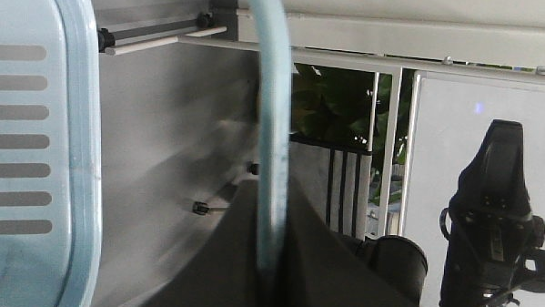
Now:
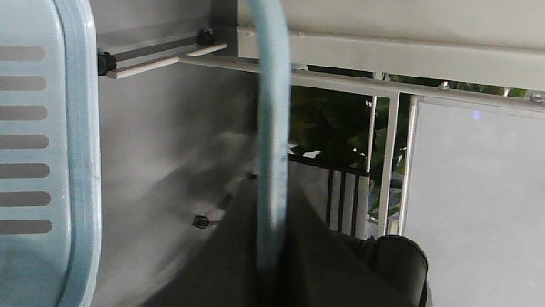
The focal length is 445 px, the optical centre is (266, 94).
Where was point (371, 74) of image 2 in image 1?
[373, 56]
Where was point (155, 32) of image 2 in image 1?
[153, 12]
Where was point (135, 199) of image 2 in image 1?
[133, 182]
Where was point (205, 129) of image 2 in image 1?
[204, 115]
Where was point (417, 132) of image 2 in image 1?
[420, 110]
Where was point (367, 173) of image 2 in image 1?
[368, 152]
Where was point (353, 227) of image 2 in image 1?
[355, 208]
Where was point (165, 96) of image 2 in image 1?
[163, 78]
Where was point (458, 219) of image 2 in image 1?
hidden
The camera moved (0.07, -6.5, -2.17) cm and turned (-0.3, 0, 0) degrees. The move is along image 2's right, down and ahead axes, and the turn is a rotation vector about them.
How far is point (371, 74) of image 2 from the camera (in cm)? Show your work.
Same point in image 1: (373, 56)
Lens distortion: small
Without the rotation = (373, 56) rotated by (0.3, 0, 0) degrees = (373, 54)
Shift in y = 54 − 74 = -20 px
Pixels from centre = 54 − 94 = -40 px
Depth = (focal length × move down − pixels from centre × move ahead) ÷ shift = (445 × (-6.5) − (-40) × (-2.17)) ÷ (-20) = (-2892.5 − 86.8) ÷ (-20) = -2979.3 ÷ (-20) = 149.0 cm
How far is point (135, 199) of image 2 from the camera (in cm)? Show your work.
Same point in image 1: (133, 182)
Lens distortion: small
Without the rotation = (133, 182) rotated by (0.3, 0, 0) degrees = (133, 180)
Shift in y = 180 − 199 = -19 px
Pixels from centre = 180 − 94 = 86 px
Depth = (focal length × move down − pixels from centre × move ahead) ÷ shift = (445 × (-6.5) − 86 × (-2.17)) ÷ (-19) = (-2892.5 − (-186.62)) ÷ (-19) = -2705.88 ÷ (-19) = 142.4 cm
